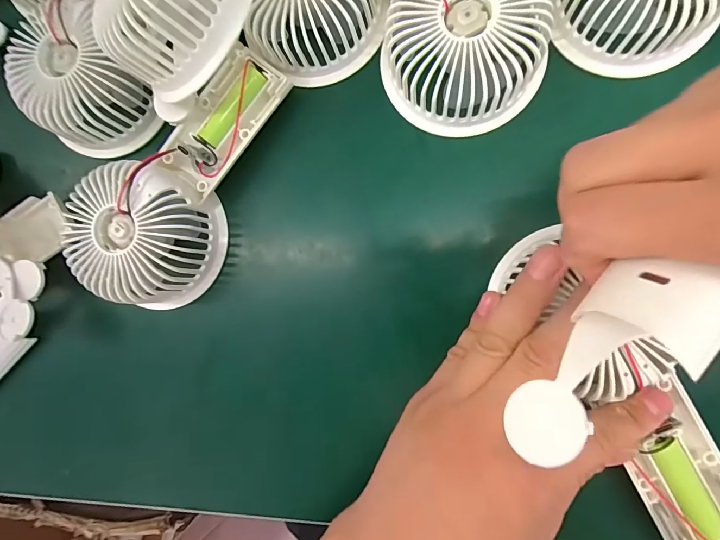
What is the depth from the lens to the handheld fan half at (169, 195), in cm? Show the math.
Opposite edges: (71, 273), (291, 85)
Actual size across the view ≈ 16.7 cm
Size in the image = √((291 - 71)² + (273 - 85)²) = 289 px
Focal length ≈ 400 px
Distance = focal length × actual size / size in the image = 400 × 16.7 / 289 = 23.1 cm
